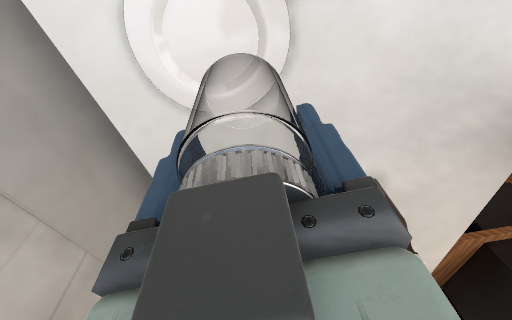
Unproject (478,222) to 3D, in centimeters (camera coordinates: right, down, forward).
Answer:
(140.1, 39.4, 136.2)

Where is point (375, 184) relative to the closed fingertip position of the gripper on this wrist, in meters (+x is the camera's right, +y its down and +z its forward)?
(0.053, 0.029, -0.074)

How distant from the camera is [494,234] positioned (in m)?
1.222

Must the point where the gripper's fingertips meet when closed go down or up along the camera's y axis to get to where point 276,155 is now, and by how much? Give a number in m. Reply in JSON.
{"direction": "down", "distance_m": 0.018}

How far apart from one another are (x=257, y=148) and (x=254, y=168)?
0.012m

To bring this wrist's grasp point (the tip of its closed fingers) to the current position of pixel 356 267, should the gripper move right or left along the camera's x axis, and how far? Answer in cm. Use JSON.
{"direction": "right", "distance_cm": 3.2}

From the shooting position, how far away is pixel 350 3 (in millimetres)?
295

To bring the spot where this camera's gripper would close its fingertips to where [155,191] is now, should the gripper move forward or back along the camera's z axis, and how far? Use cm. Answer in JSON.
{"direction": "back", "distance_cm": 5.0}

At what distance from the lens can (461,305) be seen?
5.083 ft

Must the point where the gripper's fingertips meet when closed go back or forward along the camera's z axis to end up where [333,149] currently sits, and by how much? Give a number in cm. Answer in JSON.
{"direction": "back", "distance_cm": 5.3}

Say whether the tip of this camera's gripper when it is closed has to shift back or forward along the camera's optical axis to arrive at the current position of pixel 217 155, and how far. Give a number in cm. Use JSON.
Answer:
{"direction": "back", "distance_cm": 7.5}

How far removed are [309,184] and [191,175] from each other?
0.044 metres

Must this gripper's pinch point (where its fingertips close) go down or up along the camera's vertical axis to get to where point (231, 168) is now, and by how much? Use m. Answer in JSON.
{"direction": "down", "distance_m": 0.022}

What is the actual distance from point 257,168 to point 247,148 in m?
0.013

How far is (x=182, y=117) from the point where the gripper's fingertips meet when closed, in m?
0.266

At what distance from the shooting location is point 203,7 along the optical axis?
28.2 cm

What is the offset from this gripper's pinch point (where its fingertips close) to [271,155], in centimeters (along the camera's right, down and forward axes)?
(1.2, 1.8, -7.9)

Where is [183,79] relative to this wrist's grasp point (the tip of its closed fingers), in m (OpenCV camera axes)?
(-0.105, -0.105, 0.177)

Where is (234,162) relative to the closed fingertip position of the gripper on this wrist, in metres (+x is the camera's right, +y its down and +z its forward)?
(-0.001, 0.020, -0.083)

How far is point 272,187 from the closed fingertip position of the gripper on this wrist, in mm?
108
